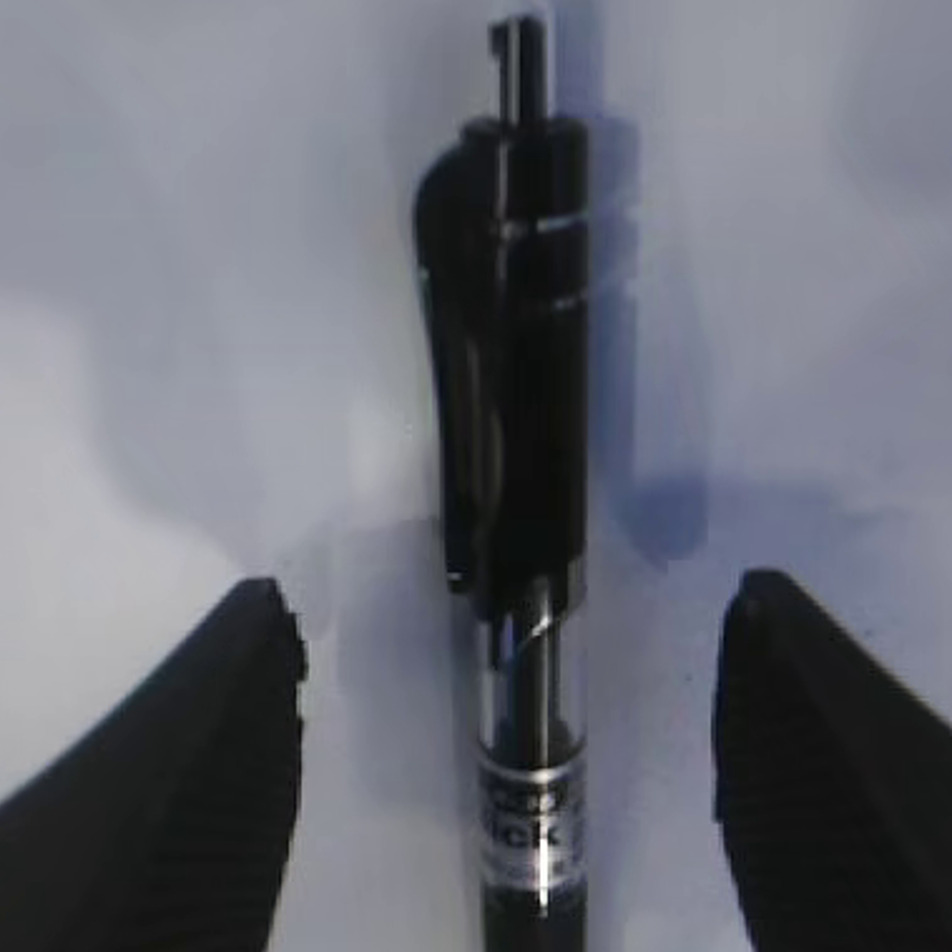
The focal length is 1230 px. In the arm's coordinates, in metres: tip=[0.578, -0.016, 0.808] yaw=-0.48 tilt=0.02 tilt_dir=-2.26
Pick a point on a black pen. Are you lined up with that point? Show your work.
Black pen: pixel (521, 551)
Going straight down, the gripper lands at: (500, 609)
Error right in the picture ~ 0.002 m
Error up in the picture ~ 0.005 m
Picture right, in the arm's axes = (cos(yaw), sin(yaw)) = (cos(-0.48), sin(-0.48)) = (0.887, -0.462)
Picture up, in the arm's axes = (-sin(yaw), cos(yaw)) = (0.462, 0.887)
Move = error right * picture right + error up * picture up = 0.002 * (0.887, -0.462) + 0.005 * (0.462, 0.887) = (0.004, 0.004) m
Goal = tip + move = (0.578, -0.016) + (0.004, 0.004) = (0.582, -0.012) m
Distance to move = sqrt(0.004**2 + 0.004**2) = 0.006 m
Lined up (within 0.02 m)? 0.006 < 0.02, so yes
